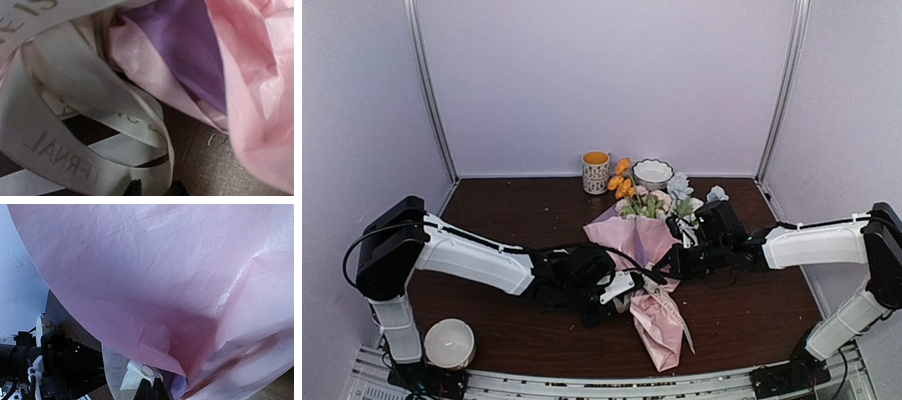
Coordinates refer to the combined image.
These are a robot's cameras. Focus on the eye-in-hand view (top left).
Query: Determine whether the cream ribbon near (x=53, y=95) is positioned to the right of the gripper in the frame. Answer yes or no.
Result: no
Query: how much the gripper must go left-right, up-down and front-back for touching the paper near (x=273, y=79) in centimetres? Positive means right and down and forward.
Result: 4.2, -6.6, -0.7
Query: Am I supposed to move up or down in my camera frame to point at the cream ribbon near (x=53, y=95)?
Result: up
